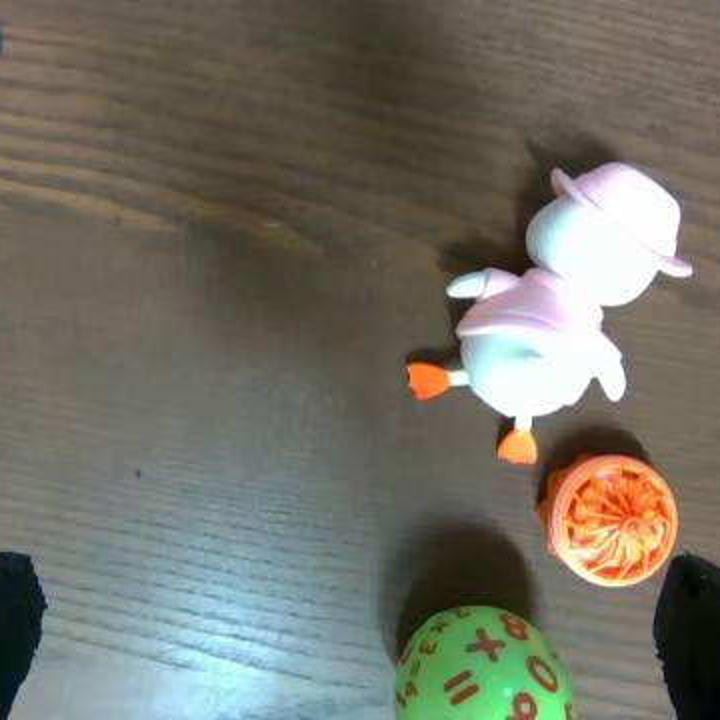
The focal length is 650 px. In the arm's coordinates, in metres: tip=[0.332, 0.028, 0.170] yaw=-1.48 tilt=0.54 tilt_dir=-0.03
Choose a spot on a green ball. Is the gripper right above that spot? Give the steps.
Green ball: at (481, 669)
Going straight down, the gripper lands at: (301, 474)
Gap right in the image ≈ 0.060 m
Gap up in the image ≈ -0.060 m
Image right, in the arm's axes = (cos(yaw), sin(yaw)) = (cos(-1.48), sin(-1.48)) = (0.091, -0.996)
Image up, in the arm's axes = (-sin(yaw), cos(yaw)) = (0.996, 0.091)
Move = gap right * image right + gap up * image up = 0.060 * (0.091, -0.996) + (-0.060) * (0.996, 0.091) = (-0.054, -0.065) m
New position = tip + move = (0.332, 0.028) + (-0.054, -0.065) = (0.278, -0.037) m
Distance to move = sqrt((-0.054)^2 + (-0.065)^2) = 0.085 m
Lined up (within 0.02 m)? 0.085 >= 0.02, so no
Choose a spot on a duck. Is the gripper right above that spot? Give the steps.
Duck: at (539, 351)
Going straight down, the gripper lands at: (301, 474)
Gap right in the image ≈ 0.083 m
Gap up in the image ≈ 0.049 m
Image right, in the arm's axes = (cos(yaw), sin(yaw)) = (cos(-1.48), sin(-1.48)) = (0.091, -0.996)
Image up, in the arm's axes = (-sin(yaw), cos(yaw)) = (0.996, 0.091)
Move = gap right * image right + gap up * image up = 0.083 * (0.091, -0.996) + 0.049 * (0.996, 0.091) = (0.056, -0.078) m
New position = tip + move = (0.332, 0.028) + (0.056, -0.078) = (0.388, -0.050) m
Distance to move = sqrt(0.056^2 + (-0.078)^2) = 0.096 m
Lined up (within 0.02 m)? 0.096 >= 0.02, so no
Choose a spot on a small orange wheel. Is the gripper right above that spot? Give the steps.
Small orange wheel: at (609, 511)
Going straight down, the gripper lands at: (301, 474)
Gap right in the image ≈ 0.121 m
Gap up in the image ≈ -0.011 m
Image right, in the arm's axes = (cos(yaw), sin(yaw)) = (cos(-1.48), sin(-1.48)) = (0.091, -0.996)
Image up, in the arm's axes = (-sin(yaw), cos(yaw)) = (0.996, 0.091)
Move = gap right * image right + gap up * image up = 0.121 * (0.091, -0.996) + (-0.011) * (0.996, 0.091) = (0.000, -0.122) m
New position = tip + move = (0.332, 0.028) + (0.000, -0.122) = (0.332, -0.094) m
Distance to move = sqrt(0.000^2 + (-0.122)^2) = 0.122 m
Lined up (within 0.02 m)? 0.122 >= 0.02, so no
